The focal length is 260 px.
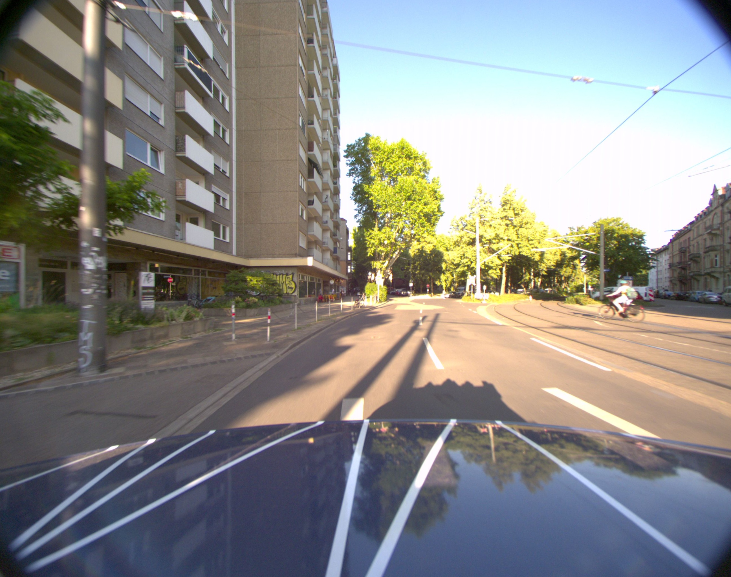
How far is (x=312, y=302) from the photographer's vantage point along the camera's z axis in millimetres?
27411

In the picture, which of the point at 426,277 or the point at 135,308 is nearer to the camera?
the point at 135,308

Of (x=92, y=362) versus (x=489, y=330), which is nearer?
(x=92, y=362)

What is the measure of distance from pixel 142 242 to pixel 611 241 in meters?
58.3

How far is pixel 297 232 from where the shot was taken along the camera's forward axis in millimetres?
22280

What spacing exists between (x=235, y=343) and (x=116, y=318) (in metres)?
2.66

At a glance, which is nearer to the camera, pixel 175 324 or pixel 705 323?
pixel 175 324

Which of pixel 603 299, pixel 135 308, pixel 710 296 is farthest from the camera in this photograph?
pixel 710 296

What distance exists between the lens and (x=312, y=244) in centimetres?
2914

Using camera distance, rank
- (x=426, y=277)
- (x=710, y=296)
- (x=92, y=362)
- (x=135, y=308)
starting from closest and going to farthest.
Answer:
(x=92, y=362)
(x=135, y=308)
(x=710, y=296)
(x=426, y=277)

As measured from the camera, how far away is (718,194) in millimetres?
44880

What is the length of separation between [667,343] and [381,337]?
8.20 meters

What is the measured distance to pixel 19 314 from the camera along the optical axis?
6.21m

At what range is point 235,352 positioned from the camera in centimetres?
655

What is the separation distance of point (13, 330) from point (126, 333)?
5.45 ft

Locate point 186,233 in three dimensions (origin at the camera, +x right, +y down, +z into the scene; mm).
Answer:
(-11162, -3582, 15913)

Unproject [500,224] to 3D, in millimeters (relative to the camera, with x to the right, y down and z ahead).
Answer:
(18565, -9259, 35642)

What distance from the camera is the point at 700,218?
52.8 metres

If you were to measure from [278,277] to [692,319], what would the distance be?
85.7 ft

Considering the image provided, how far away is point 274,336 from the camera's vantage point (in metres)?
8.55

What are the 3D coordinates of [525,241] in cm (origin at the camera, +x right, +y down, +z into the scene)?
(2208, -687, 3565)

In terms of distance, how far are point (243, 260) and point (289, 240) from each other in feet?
13.4

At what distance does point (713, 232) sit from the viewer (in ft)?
154
